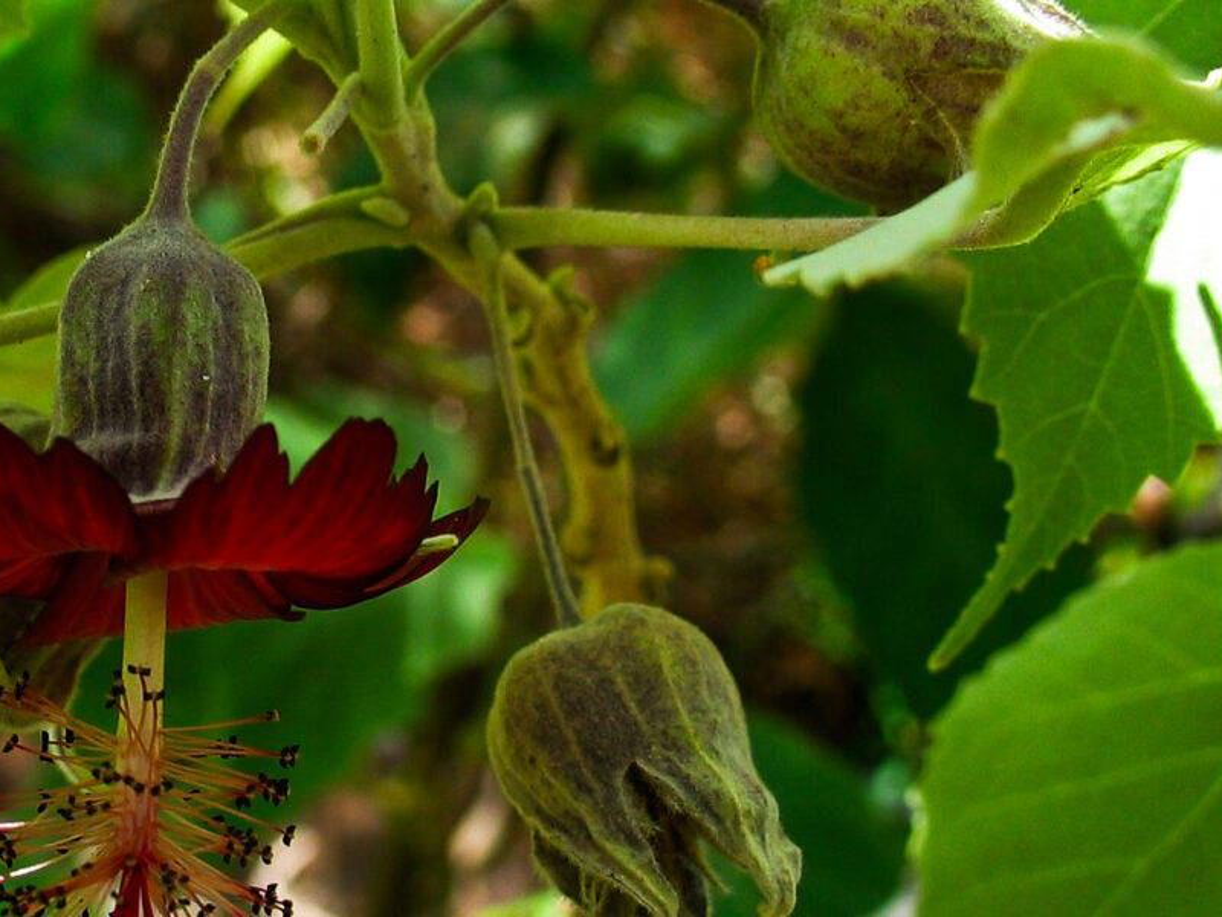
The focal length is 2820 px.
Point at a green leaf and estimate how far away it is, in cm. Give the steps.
Location: (1076, 381)
Endpoints: (944, 662), (1115, 191)
Size in pixels = sqrt((1115 - 944)^2 + (662 - 191)^2) = 501 px
Actual size: about 4.1 cm
Distance = focal length * actual size / size in pixels = 2820 * 4.1 / 501 = 23.1 cm
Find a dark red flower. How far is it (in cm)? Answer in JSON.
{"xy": [110, 540], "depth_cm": 18.3}
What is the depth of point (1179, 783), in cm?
25.4
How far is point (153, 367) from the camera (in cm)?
19.1
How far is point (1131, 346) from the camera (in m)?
0.229
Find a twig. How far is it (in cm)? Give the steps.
Location: (520, 425)
Endpoints: (475, 223), (567, 622)
Size in pixels = sqrt((567 - 475)^2 + (622 - 223)^2) = 409 px
Actual size: about 3.2 cm
Distance = focal length * actual size / size in pixels = 2820 * 3.2 / 409 = 22.1 cm
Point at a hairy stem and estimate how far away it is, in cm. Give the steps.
Location: (541, 366)
Endpoints: (361, 5), (651, 595)
Size in pixels = sqrt((651 - 361)^2 + (595 - 5)^2) = 657 px
Actual size: about 5.7 cm
Distance = focal length * actual size / size in pixels = 2820 * 5.7 / 657 = 24.5 cm
